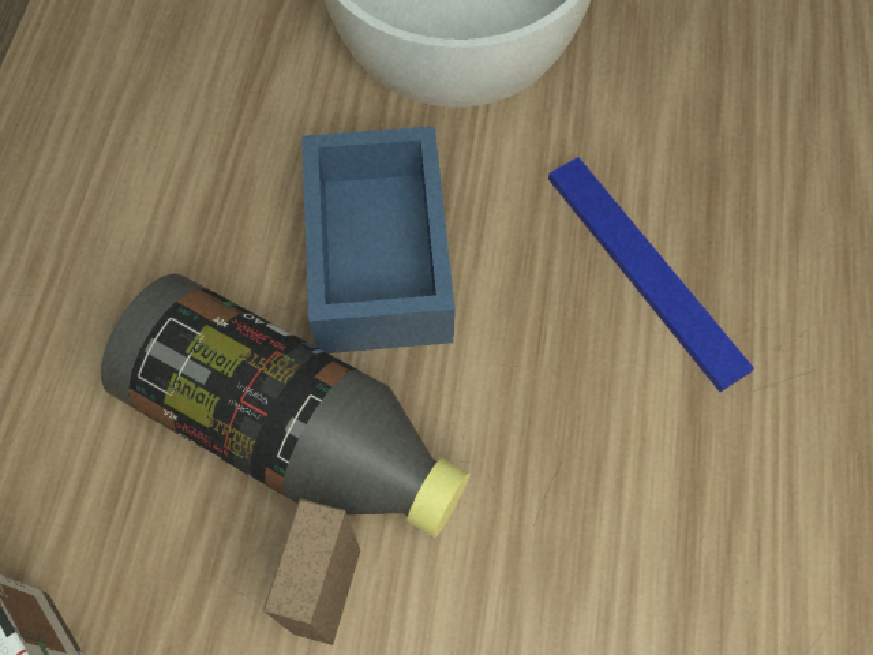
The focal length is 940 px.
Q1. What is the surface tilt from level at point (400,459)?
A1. Around 31°.

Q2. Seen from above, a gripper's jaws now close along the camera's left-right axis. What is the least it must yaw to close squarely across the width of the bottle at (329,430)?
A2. Around 60°.

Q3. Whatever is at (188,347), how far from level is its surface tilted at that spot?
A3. Around 5°.

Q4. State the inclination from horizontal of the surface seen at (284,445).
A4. Around 35°.

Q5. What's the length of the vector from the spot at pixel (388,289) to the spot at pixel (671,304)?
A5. Around 13.8 centimetres.

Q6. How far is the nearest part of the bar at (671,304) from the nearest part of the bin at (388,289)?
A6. Around 5.8 centimetres.

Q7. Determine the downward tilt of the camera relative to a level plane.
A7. Around 66°.

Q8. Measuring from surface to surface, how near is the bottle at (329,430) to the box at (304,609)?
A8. Around 0.5 centimetres.

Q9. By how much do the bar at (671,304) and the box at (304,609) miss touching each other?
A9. Around 18.1 centimetres.

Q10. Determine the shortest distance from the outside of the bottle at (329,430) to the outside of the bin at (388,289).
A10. Around 0.8 centimetres.

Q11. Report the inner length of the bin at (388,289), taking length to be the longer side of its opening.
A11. Around 8.4 centimetres.

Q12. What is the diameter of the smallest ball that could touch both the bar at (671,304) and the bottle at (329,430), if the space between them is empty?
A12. Around 12.9 centimetres.

